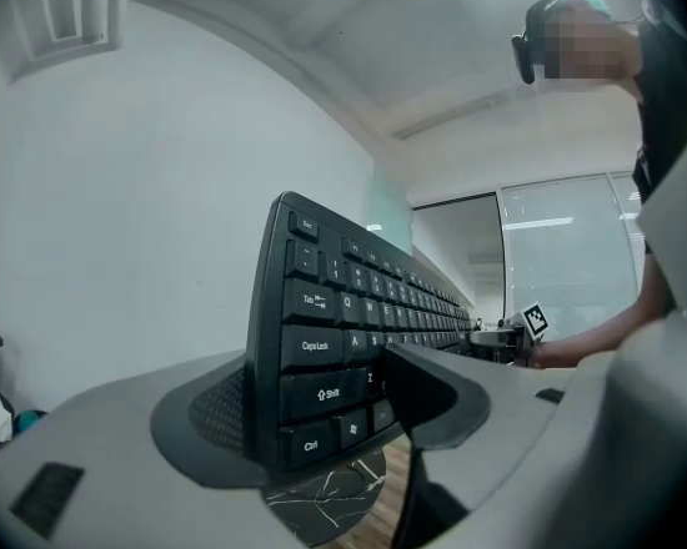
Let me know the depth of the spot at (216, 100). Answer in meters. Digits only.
0.63

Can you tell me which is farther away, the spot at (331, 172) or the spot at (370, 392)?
spot at (331, 172)

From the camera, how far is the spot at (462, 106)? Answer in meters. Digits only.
1.54

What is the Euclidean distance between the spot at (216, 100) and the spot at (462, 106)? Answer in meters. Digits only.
2.50

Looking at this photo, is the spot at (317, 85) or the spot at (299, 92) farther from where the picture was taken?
spot at (317, 85)

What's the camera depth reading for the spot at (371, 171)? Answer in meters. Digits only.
1.60

